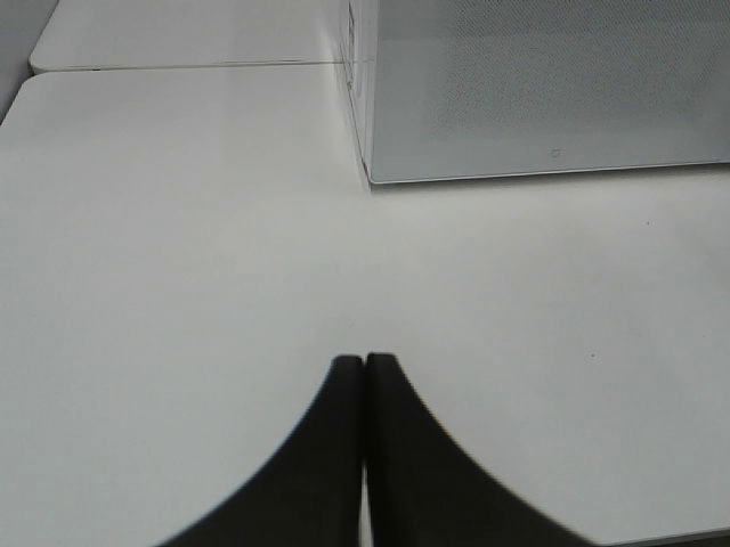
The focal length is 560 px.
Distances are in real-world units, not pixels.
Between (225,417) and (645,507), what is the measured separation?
0.267m

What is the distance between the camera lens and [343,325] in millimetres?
428

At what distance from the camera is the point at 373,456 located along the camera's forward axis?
9.5 centimetres

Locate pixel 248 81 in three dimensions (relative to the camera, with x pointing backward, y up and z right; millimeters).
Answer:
(-660, 196, -134)

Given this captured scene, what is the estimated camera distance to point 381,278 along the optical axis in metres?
0.460

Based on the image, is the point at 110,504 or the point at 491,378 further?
the point at 491,378

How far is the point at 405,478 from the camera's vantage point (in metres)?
0.073

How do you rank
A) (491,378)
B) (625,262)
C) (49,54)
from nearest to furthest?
(491,378), (625,262), (49,54)

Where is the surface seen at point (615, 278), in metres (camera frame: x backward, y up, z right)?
(-0.463, -0.024, 0.206)

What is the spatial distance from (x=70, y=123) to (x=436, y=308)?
1.432 feet

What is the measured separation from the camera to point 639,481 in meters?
0.353

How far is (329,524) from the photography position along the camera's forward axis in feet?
0.203

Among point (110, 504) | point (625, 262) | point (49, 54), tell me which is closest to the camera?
point (110, 504)

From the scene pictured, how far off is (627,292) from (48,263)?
1.543 ft

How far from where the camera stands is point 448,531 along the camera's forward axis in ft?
0.198

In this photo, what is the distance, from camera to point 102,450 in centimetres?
36.0

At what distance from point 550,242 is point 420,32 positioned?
210 mm

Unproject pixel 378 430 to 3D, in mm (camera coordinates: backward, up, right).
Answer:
(-90, -29, 2)

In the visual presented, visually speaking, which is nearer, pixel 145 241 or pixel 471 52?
pixel 471 52

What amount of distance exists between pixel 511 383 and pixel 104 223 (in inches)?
14.42

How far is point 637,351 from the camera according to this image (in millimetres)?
416

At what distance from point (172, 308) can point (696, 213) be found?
1.521ft

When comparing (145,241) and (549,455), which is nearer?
(549,455)
